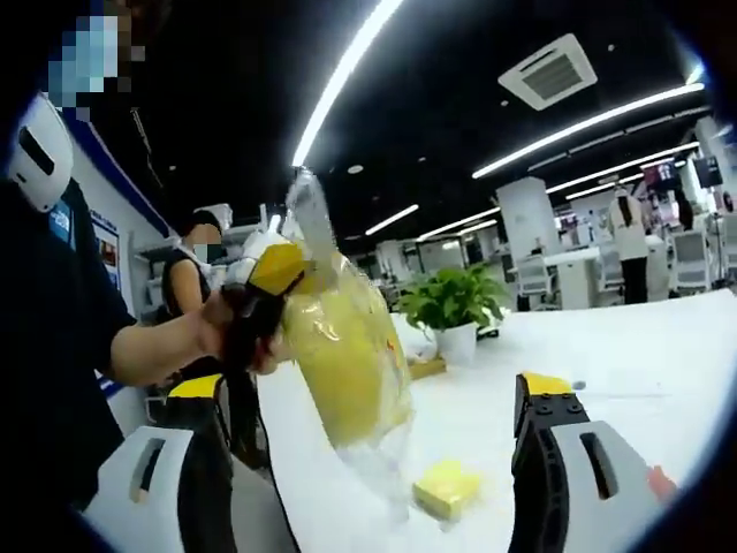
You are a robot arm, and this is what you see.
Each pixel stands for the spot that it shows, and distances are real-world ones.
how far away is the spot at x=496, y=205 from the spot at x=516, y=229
~0.82 m
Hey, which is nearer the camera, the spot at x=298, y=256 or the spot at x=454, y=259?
the spot at x=298, y=256
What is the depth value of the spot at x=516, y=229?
~4.77 m
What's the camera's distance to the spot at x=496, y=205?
~5.20 m
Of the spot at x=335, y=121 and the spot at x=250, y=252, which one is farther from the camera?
the spot at x=335, y=121
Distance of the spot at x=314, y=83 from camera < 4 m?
yes
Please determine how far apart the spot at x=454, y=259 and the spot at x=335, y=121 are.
~4.14 m
